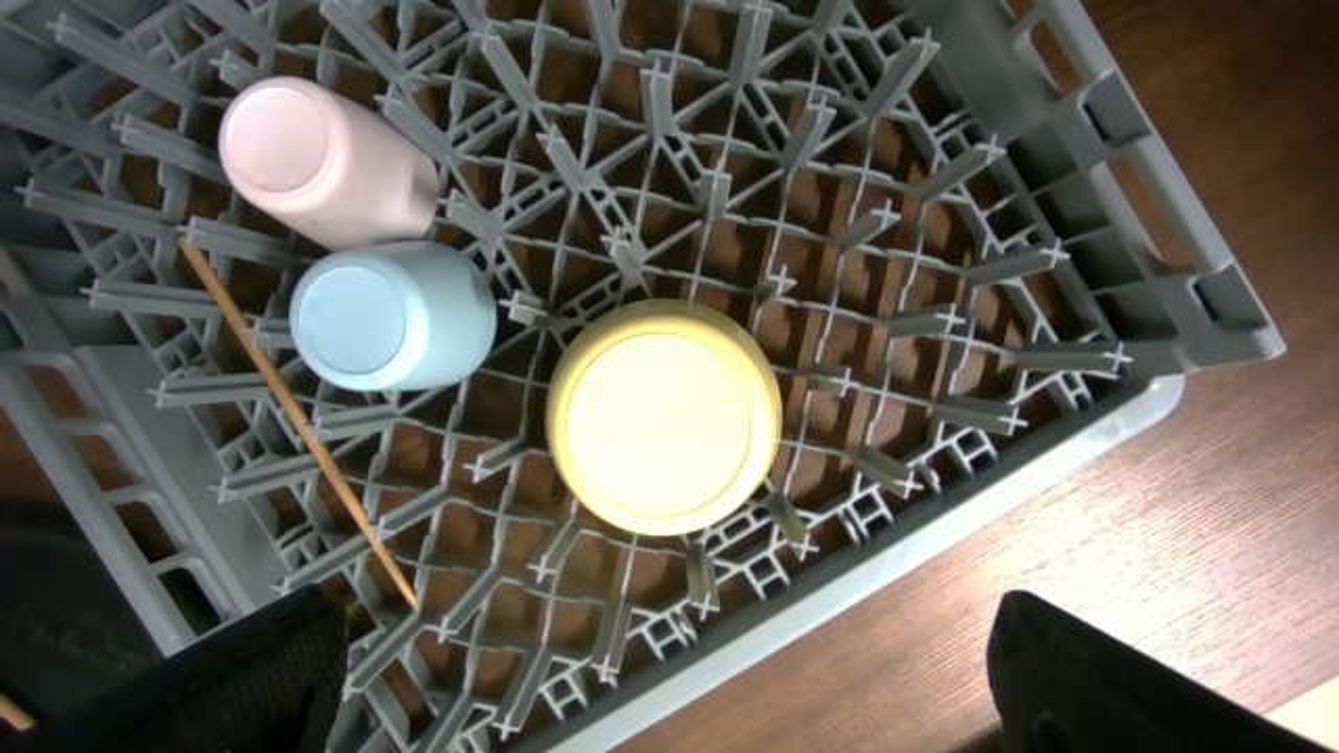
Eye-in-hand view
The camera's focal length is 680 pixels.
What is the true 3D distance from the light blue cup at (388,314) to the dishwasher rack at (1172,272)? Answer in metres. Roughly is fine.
0.35
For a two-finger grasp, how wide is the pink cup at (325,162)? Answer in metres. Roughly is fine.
0.06
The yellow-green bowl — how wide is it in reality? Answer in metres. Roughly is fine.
0.10
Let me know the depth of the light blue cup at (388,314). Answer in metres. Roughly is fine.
0.27
